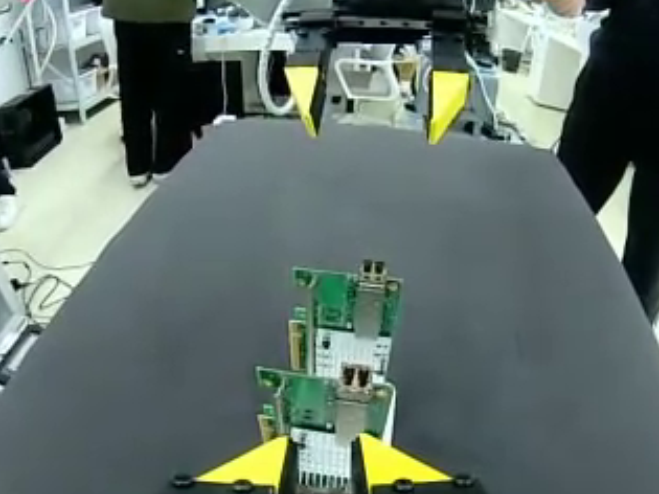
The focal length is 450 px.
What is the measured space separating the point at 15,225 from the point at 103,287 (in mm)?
2216

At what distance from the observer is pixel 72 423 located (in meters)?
0.321

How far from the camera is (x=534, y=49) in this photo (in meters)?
3.865

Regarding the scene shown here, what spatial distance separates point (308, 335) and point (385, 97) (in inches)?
104.83

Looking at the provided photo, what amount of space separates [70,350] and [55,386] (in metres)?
0.046

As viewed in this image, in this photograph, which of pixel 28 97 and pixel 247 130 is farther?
pixel 28 97

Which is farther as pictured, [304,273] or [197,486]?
[304,273]

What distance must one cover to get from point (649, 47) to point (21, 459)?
1.216 metres

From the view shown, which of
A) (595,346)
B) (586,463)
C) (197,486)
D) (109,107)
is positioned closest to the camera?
(197,486)

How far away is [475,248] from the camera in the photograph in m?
0.522

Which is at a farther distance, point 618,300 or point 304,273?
point 618,300

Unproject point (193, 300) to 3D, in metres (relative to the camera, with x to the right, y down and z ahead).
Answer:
(-0.144, 0.055, 0.451)

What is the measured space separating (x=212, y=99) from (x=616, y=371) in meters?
2.509

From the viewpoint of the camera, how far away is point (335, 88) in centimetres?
266.5

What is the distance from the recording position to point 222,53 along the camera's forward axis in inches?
93.09

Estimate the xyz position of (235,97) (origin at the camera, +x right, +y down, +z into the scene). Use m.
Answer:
(-0.569, -0.913, 2.543)

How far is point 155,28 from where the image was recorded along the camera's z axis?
191.0cm

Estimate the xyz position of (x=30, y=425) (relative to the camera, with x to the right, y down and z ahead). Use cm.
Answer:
(-27.7, 15.7, 31.4)

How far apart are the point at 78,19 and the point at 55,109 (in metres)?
0.846

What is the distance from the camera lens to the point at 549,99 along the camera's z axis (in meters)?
3.618

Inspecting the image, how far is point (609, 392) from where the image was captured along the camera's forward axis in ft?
1.113

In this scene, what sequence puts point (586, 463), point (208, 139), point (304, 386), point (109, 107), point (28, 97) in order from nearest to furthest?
point (304, 386) < point (586, 463) < point (208, 139) < point (28, 97) < point (109, 107)

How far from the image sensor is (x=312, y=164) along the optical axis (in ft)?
2.306
